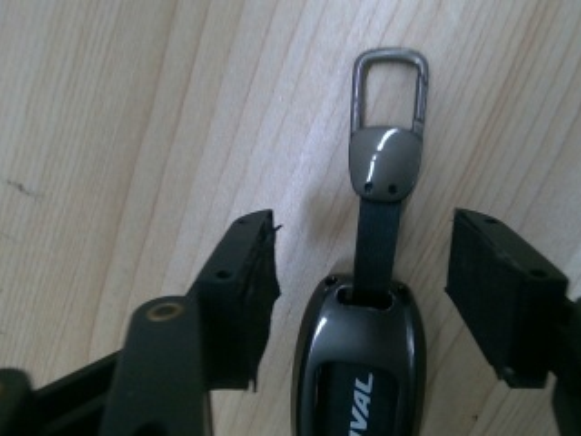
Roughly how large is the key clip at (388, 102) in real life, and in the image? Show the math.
Actual size ~ 4.4 cm
Endpoints: (383, 201), (392, 47)
Size in the image = sqrt((392 - 383)**2 + (201 - 47)**2) = 154 px
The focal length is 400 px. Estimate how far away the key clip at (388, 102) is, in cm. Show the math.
Depth = focal length * actual size / size in the image = 400 * 4.4 / 154 = 11.4 cm
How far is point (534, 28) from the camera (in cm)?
10.7
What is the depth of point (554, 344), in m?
0.07
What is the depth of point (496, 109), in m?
0.11
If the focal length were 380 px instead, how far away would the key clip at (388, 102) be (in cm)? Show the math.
Depth = focal length * actual size / size in the image = 380 * 4.4 / 154 = 10.9 cm
